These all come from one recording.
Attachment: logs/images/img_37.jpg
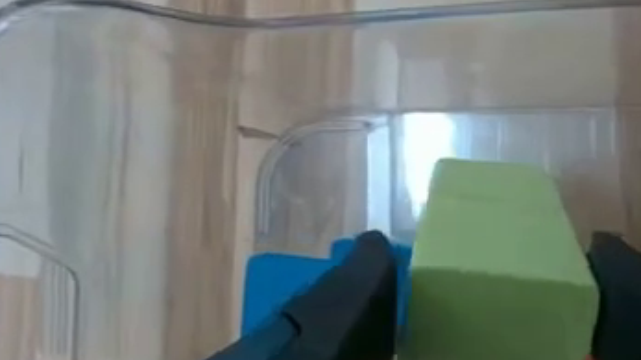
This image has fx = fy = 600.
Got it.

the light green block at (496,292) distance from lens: 8.5 cm
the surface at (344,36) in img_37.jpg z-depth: 20.9 cm
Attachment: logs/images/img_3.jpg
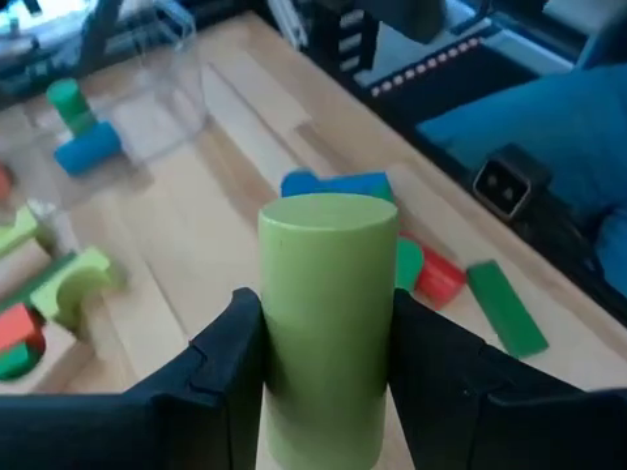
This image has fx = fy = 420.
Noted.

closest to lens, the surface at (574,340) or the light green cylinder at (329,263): the light green cylinder at (329,263)
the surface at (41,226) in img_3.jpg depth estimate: 35.2 cm
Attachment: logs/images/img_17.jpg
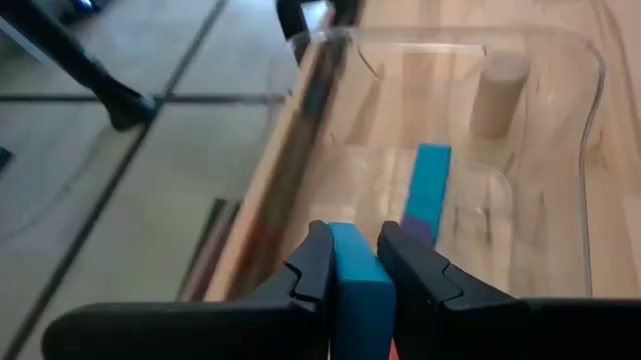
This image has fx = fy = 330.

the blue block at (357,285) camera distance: 7.1 cm
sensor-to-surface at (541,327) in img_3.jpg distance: 32.4 cm
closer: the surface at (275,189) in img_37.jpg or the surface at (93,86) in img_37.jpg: the surface at (275,189) in img_37.jpg
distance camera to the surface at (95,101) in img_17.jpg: 197.3 cm
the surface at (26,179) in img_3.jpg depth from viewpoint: 39.4 cm
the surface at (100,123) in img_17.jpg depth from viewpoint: 183.9 cm
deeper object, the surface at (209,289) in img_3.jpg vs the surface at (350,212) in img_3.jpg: the surface at (209,289) in img_3.jpg
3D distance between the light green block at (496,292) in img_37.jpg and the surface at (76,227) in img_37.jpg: 20.6 cm
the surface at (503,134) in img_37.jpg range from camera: 18.6 cm
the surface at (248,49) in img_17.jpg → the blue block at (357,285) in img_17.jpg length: 202.4 cm
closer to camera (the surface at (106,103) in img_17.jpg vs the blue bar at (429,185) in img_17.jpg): the blue bar at (429,185) in img_17.jpg
